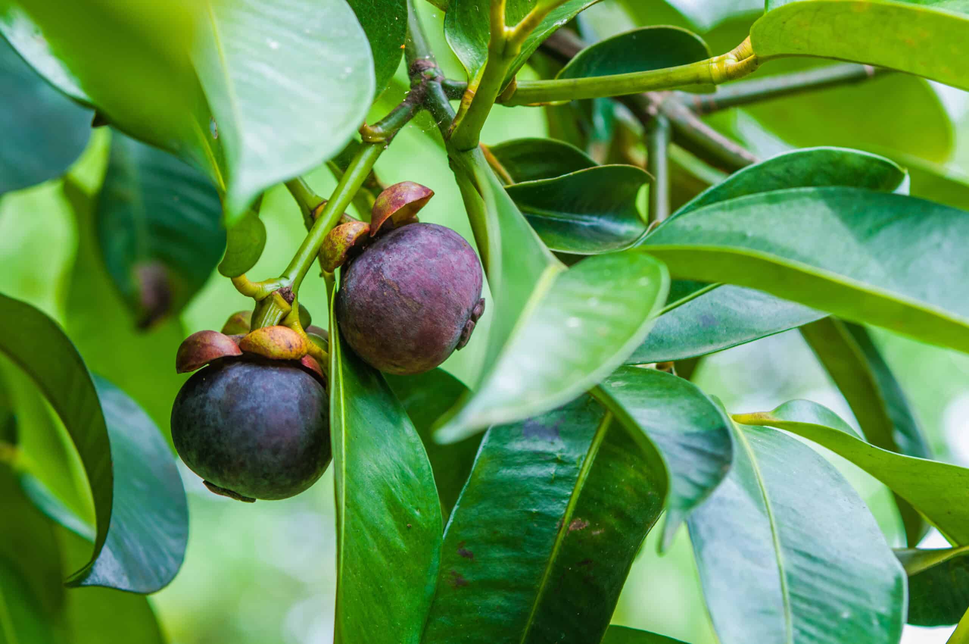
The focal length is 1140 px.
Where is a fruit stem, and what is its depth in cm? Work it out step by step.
Position in the image: (331, 211)
Edges: (289, 283), (382, 142)
Span in the image = √((382 − 289)² + (283 − 142)²) = 169 px
Physical span ≈ 6.5 cm
Distance from the camera = focal length × physical span ÷ span in the image = 1140 × 6.5 ÷ 169 = 43.8 cm
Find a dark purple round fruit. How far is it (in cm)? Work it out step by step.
Position in the image: (253, 427)
Edges: (172, 409), (329, 444)
Span in the image = √((329 − 172)² + (444 − 409)²) = 161 px
Physical span ≈ 6.0 cm
Distance from the camera = focal length × physical span ÷ span in the image = 1140 × 6.0 ÷ 161 = 42.5 cm
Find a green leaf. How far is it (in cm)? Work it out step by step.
Position in the image: (545, 313)
Edges: (478, 150), (550, 407)
Span in the image = √((550 − 478)² + (407 − 150)²) = 267 px
Physical span ≈ 8.0 cm
Distance from the camera = focal length × physical span ÷ span in the image = 1140 × 8.0 ÷ 267 = 34.2 cm
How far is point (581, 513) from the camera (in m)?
0.47
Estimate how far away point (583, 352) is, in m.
0.33
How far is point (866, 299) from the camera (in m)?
0.36
